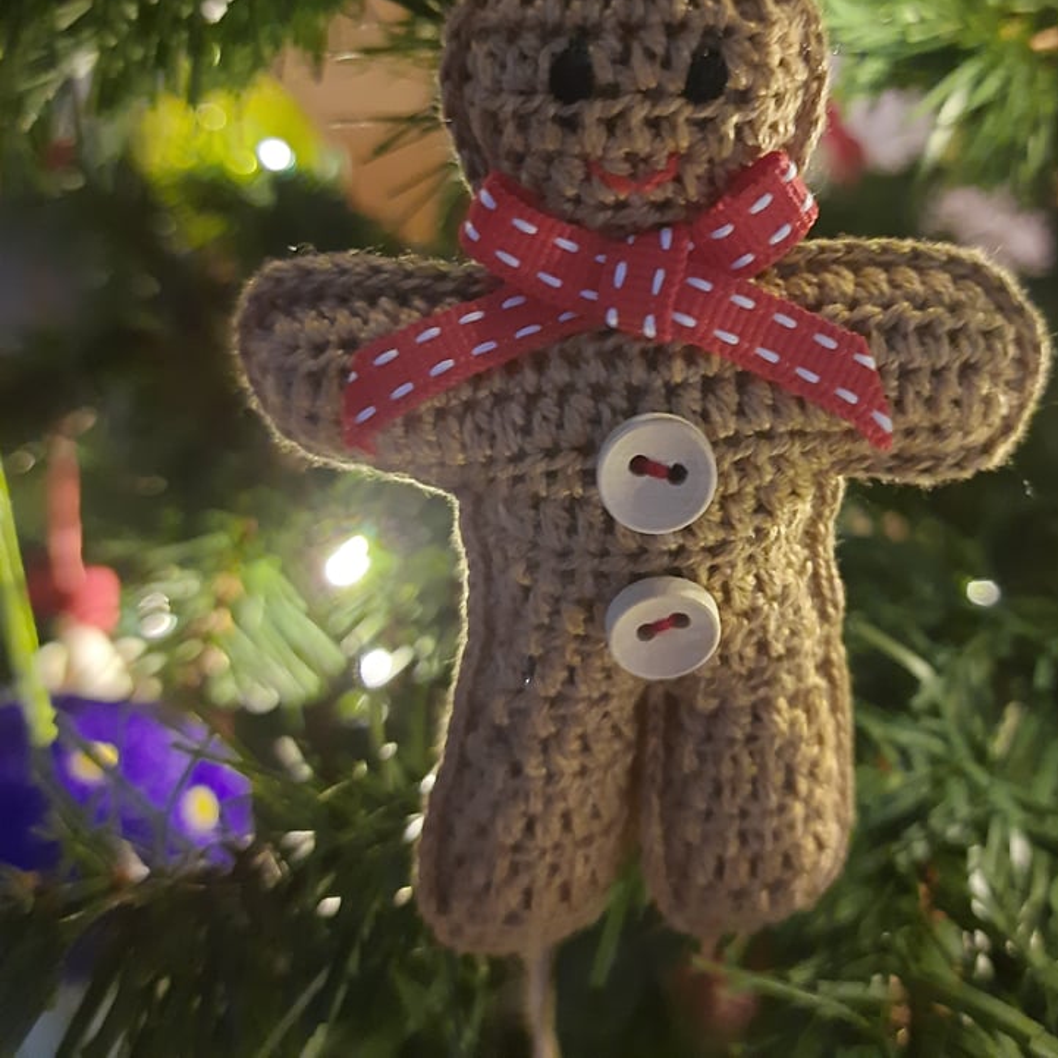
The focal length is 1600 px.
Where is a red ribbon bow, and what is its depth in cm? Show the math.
Location: (628, 301)
Edge pixels: (355, 354), (857, 336)
Size in the image = sqrt((857 - 355)^2 + (354 - 336)^2) = 502 px
True size ≈ 5.3 cm
Depth = focal length * true size / size in the image = 1600 * 5.3 / 502 = 16.9 cm
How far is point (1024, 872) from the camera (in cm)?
20.5
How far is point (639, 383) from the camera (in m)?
0.17
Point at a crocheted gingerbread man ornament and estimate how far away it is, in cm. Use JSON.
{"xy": [640, 423], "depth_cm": 16.6}
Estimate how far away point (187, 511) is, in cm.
24.3
